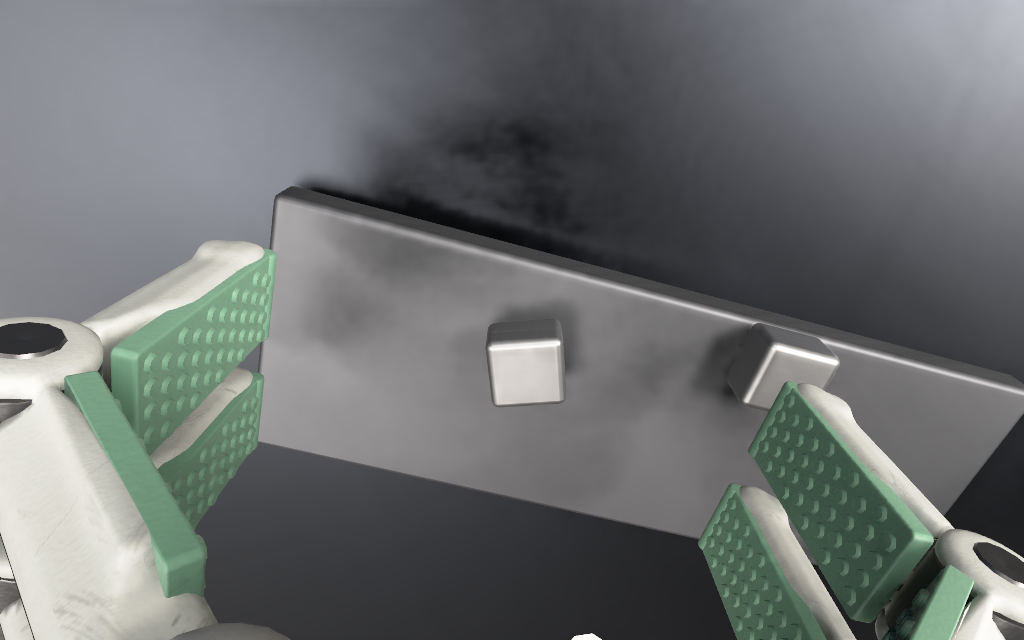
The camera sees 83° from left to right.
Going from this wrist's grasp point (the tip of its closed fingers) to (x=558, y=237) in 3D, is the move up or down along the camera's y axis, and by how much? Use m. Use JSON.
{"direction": "up", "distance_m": 0.044}

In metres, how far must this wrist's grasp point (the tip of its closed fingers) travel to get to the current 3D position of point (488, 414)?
0.04

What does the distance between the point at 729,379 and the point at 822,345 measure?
25mm

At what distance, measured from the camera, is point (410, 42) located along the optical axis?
141 mm

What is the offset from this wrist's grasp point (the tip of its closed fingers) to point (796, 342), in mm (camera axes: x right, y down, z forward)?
(73, -16, 15)

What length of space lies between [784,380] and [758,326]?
0.61 inches

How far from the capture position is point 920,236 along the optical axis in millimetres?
160

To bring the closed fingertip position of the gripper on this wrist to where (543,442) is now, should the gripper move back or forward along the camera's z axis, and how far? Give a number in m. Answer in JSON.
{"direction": "forward", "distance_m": 0.042}

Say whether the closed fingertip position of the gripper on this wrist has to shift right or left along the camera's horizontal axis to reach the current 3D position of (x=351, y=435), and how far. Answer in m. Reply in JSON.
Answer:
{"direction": "left", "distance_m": 0.049}

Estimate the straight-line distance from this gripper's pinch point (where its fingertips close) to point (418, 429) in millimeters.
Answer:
51

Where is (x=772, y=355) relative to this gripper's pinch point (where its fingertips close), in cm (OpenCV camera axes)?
(6.6, -1.2, 1.2)

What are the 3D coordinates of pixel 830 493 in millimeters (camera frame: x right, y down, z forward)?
(59, 32, 108)

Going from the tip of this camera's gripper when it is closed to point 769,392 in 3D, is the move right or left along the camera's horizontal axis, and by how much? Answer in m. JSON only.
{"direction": "right", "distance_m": 0.067}

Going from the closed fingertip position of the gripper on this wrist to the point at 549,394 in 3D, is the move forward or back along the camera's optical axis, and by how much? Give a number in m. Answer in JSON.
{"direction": "forward", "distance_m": 0.018}

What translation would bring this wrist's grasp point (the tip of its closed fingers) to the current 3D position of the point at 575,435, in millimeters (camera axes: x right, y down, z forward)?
(19, 13, 41)

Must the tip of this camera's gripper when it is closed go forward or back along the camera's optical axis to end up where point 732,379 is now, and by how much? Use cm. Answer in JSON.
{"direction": "forward", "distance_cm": 2.6}

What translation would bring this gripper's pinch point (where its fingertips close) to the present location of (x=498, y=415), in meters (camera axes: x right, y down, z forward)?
(-0.004, 0.007, 0.038)

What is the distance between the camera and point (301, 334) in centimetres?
16.2

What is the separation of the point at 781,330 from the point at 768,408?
2.1cm

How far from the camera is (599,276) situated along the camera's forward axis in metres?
0.15
